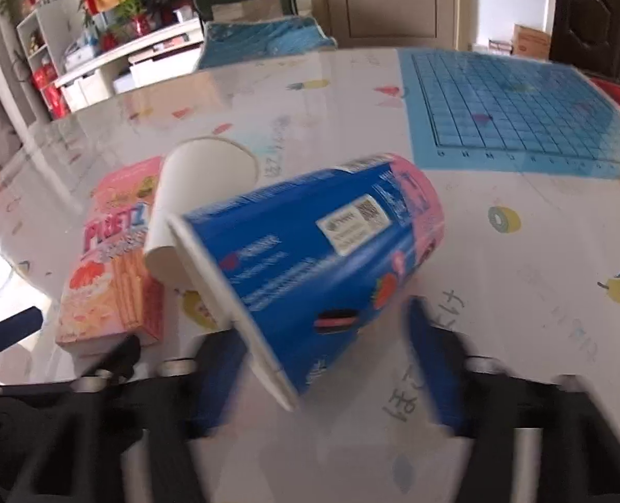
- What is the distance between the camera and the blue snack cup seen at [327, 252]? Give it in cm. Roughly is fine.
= 10
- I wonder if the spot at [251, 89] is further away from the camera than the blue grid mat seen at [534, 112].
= yes
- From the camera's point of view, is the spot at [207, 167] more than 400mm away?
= no
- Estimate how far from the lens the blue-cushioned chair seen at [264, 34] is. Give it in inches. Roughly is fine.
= 37
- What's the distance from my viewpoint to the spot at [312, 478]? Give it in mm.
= 121
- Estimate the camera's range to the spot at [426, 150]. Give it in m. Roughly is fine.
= 0.25
